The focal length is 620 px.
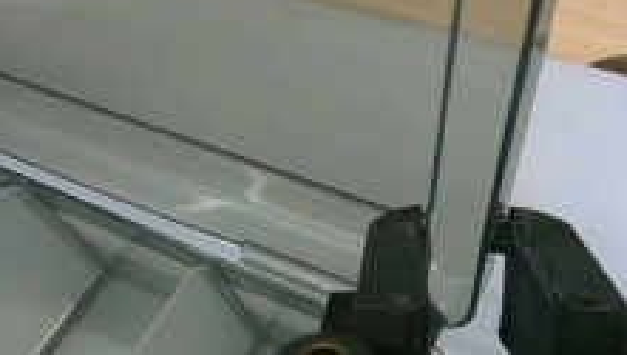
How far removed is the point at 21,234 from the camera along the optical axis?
0.146 metres

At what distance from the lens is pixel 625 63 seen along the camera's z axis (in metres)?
0.224

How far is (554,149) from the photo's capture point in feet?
0.582

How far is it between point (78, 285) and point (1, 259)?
0.084 ft

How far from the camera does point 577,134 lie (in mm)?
178

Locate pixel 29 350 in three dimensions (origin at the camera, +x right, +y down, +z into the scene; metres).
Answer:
(-0.068, 0.042, 0.159)

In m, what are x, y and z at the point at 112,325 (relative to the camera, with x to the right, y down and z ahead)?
(-0.051, 0.038, 0.165)

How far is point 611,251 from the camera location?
154mm

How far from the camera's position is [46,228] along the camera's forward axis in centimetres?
15.0

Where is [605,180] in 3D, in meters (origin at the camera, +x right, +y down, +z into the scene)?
(0.084, 0.000, 0.167)

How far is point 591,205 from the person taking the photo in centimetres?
16.4

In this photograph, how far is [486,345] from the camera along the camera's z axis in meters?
0.146

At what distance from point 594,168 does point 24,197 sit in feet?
0.477

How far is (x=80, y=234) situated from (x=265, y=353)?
52mm

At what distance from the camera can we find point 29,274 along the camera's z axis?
15.1cm
